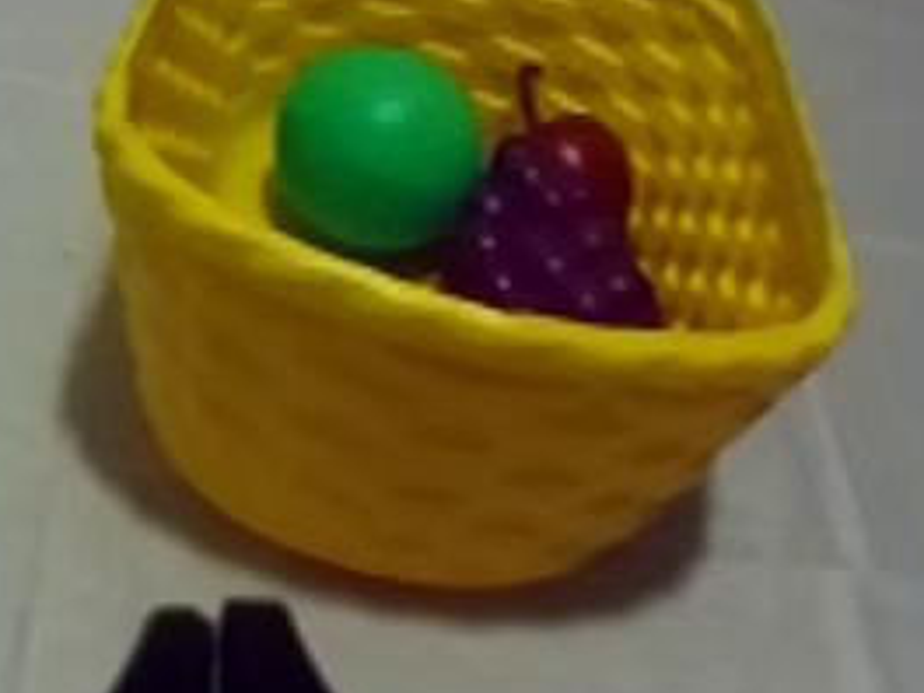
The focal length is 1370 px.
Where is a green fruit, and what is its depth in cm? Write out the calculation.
Pixel: (383, 141)
Edge pixels: (278, 152), (481, 152)
Size in the image = 481 − 278 = 203 px
Physical size ≈ 6.1 cm
Distance = focal length × physical size / size in the image = 1370 × 6.1 / 203 = 41.2 cm
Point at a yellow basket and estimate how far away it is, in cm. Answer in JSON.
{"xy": [439, 439], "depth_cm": 29.0}
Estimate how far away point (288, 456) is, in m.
0.311
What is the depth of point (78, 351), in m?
0.380
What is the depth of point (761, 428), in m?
0.410
